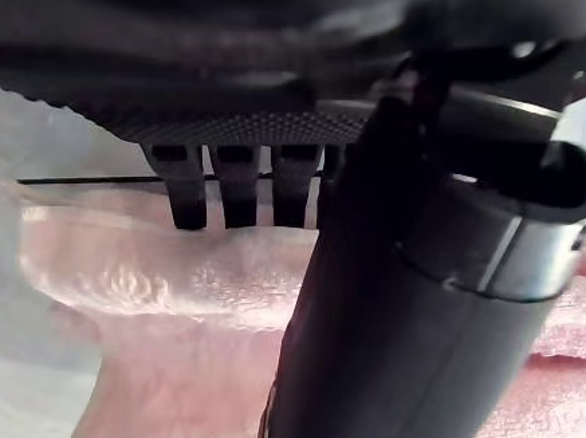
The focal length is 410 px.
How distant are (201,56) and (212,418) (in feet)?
0.650

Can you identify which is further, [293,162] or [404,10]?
[293,162]

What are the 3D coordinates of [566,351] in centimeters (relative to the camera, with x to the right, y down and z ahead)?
(11.5, 5.6, 16.3)

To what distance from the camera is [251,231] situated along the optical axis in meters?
0.169

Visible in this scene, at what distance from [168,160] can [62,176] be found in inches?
7.75

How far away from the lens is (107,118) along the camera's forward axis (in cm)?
7.8

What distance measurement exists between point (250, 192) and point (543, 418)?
160 mm

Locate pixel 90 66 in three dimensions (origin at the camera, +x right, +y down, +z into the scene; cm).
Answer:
(-2.6, -1.9, 5.5)

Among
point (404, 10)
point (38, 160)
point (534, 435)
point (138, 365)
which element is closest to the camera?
point (404, 10)

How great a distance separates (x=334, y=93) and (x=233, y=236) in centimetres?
11.7

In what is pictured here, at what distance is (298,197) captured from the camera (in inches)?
5.99

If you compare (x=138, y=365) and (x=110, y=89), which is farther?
(x=138, y=365)

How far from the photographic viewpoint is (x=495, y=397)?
0.204 ft

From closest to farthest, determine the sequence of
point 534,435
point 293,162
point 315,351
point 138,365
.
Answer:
point 315,351 → point 293,162 → point 534,435 → point 138,365

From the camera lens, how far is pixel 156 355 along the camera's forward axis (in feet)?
0.704

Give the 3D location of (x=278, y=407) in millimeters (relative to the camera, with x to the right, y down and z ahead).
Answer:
(-3, 37, 76)

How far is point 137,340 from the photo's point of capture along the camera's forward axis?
216 millimetres

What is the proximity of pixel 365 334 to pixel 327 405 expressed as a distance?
0.016 meters

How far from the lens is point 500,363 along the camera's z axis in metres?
0.058

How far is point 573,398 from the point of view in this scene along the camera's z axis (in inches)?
6.47

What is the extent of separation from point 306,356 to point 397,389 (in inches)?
0.66

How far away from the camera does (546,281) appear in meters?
0.052

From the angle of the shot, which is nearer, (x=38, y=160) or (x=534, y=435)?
(x=534, y=435)
